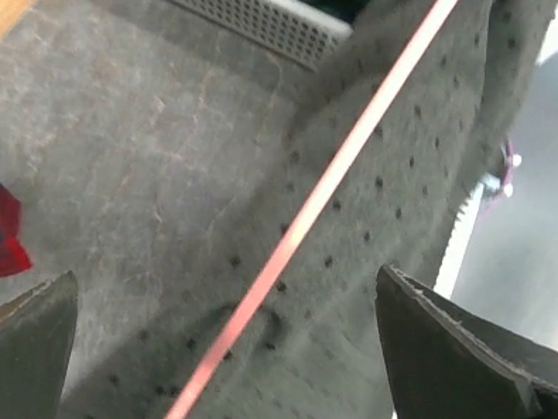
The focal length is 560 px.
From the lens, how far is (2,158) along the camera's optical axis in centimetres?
49.0

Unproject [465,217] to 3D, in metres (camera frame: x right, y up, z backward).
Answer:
(0.185, -0.009, -0.569)

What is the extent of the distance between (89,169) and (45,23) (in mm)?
185

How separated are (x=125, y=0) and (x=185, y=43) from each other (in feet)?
0.29

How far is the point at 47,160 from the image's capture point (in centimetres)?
49.9

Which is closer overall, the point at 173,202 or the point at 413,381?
the point at 413,381

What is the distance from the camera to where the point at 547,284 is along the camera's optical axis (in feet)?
1.82

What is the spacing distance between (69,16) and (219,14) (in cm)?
16.1

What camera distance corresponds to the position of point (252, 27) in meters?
0.58

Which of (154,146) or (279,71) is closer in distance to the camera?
(154,146)

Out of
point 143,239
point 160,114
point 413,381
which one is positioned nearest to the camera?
point 413,381

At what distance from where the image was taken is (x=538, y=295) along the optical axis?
1.797ft

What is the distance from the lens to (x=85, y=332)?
441mm

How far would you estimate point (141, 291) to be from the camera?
0.47 metres

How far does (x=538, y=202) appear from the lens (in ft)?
1.96

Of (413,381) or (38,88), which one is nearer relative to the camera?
(413,381)

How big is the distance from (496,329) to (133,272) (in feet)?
1.33

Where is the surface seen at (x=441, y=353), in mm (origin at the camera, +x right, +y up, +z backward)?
(29, -26, -103)

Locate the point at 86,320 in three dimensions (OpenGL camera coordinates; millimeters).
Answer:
(-159, -92, -445)

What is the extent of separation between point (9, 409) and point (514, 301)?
519 millimetres

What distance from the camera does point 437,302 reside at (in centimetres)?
11.5

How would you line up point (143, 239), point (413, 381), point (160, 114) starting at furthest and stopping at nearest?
point (160, 114) → point (143, 239) → point (413, 381)

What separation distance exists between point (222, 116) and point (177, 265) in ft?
0.55
